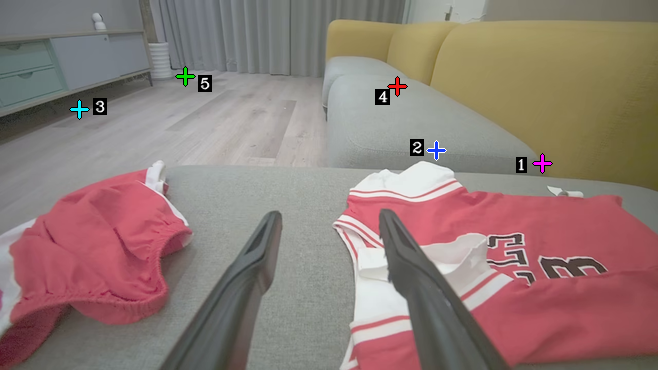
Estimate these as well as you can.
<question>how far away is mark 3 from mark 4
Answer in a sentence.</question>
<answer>I get 2.31 metres.</answer>
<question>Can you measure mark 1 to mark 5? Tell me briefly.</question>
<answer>Roughly 3.61 metres.</answer>
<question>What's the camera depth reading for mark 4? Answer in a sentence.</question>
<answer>It's about 1.19 metres away.</answer>
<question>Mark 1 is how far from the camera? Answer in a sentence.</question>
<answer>It's roughly 0.72 metres from the lens.</answer>
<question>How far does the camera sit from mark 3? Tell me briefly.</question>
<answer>Somewhere near 1.81 metres.</answer>
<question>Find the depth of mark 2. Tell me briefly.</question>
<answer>0.65 metres.</answer>
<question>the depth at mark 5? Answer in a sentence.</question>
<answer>It's 3.04 metres away.</answer>
